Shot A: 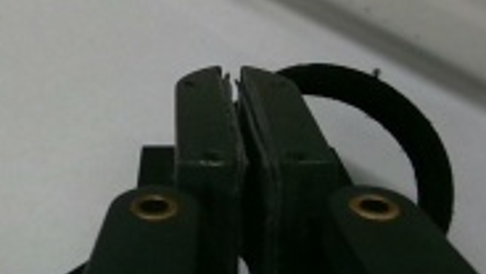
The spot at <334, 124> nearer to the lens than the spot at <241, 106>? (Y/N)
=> N.
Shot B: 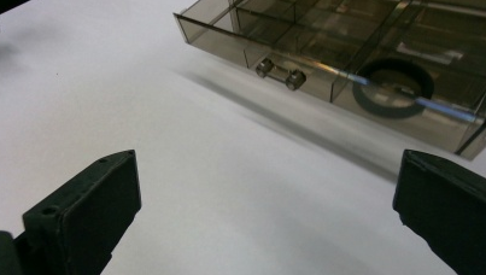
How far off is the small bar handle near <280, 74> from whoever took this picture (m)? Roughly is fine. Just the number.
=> 0.18
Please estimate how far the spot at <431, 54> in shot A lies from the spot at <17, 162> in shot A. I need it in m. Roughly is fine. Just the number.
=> 0.11
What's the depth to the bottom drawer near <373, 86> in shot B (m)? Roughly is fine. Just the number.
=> 0.14
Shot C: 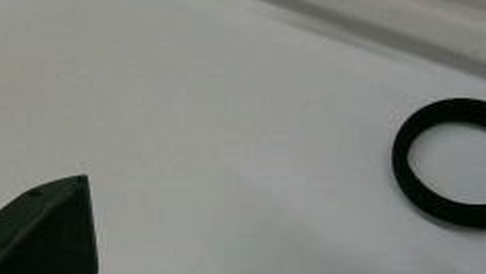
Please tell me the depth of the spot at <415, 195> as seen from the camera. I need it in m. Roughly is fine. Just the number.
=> 0.13
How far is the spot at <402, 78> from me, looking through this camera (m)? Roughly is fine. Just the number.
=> 0.17
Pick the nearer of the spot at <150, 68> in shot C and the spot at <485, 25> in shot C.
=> spot at <485, 25> in shot C
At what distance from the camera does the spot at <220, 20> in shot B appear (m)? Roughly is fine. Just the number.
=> 0.27
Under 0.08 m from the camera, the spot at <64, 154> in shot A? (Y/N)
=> N.
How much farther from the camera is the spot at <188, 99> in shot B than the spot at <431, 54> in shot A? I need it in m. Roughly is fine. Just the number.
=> 0.09
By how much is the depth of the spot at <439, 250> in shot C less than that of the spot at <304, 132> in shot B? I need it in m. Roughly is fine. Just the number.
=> 0.08
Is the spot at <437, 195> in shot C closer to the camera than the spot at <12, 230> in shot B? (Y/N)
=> Y.
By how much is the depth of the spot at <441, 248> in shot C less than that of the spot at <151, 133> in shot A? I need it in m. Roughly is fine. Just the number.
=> 0.02
